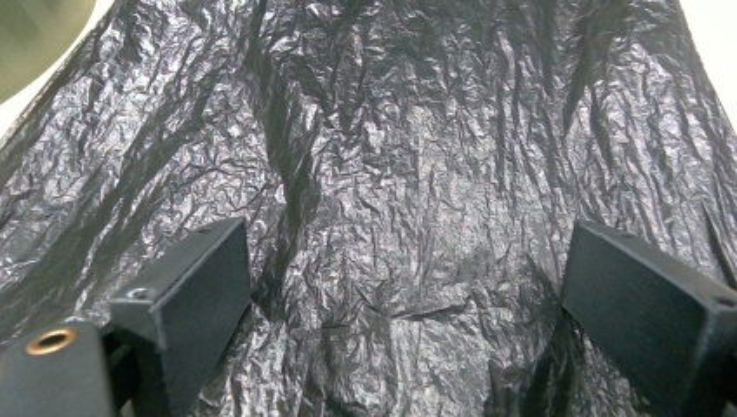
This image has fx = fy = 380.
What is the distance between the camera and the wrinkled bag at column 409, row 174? 13.8 centimetres
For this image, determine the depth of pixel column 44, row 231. 10.7 centimetres
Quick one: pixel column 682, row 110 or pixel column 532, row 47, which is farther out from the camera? pixel column 532, row 47
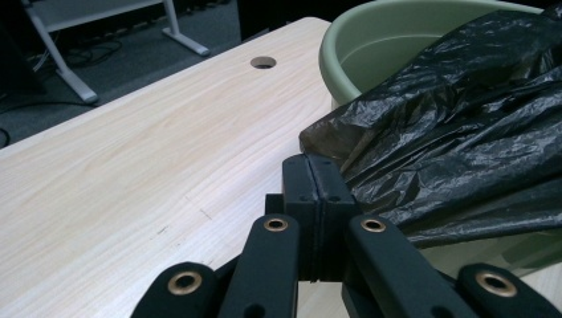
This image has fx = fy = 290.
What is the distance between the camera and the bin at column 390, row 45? 25.3 centimetres
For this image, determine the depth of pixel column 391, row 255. 6.1 centimetres
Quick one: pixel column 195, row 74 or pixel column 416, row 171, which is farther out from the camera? pixel column 195, row 74
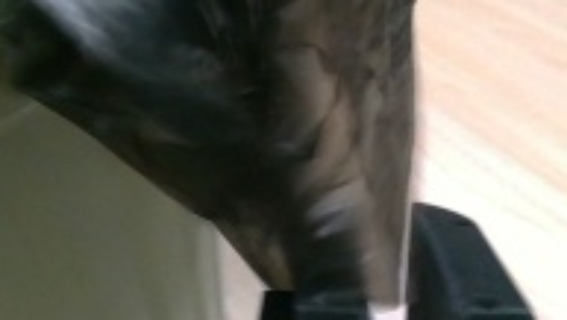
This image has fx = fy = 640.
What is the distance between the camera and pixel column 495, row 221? 30.2 centimetres
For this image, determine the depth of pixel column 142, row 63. 6.9 centimetres
